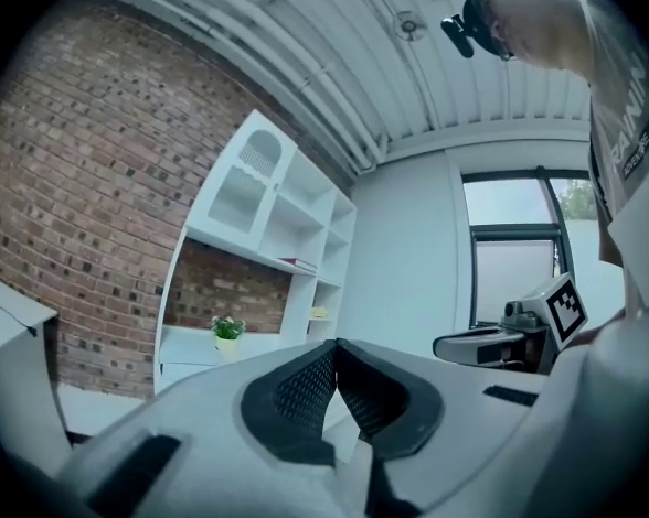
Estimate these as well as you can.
> Is it more than 2000 mm from the camera to the surface at 400,297? (Y/N)
N.
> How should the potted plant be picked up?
Grip it gently by the pot and keep it upright so the leaves aren't crushed.
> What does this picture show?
A wide-angle view over a gripper's dark fingers shows a room with a brick wall, a white shelving unit, a window and a person at the right edge.
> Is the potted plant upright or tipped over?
Upright
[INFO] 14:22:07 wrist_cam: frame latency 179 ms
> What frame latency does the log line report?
179 ms
